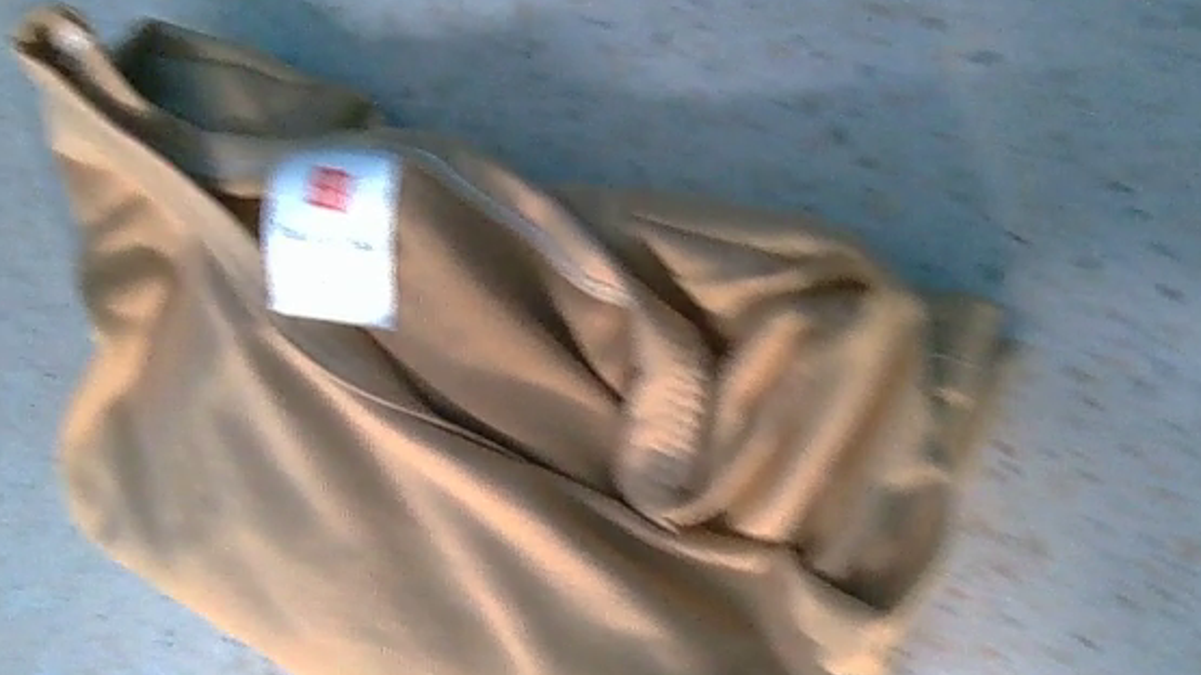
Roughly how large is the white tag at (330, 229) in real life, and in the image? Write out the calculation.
Physical size ≈ 3.4 cm
Opposite edges: (328, 319), (333, 150)
Apparent size = √((333 − 328)² + (319 − 150)²) = 169 px
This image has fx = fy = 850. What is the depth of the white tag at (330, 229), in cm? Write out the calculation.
Depth = focal length × physical size ÷ apparent size = 850 × 3.4 ÷ 169 = 17.1 cm
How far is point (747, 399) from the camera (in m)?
0.145
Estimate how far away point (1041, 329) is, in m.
0.153
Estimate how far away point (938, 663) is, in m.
0.170
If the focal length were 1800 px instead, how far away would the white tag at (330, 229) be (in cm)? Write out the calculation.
Depth = focal length × physical size ÷ apparent size = 1800 × 3.4 ÷ 169 = 36.2 cm
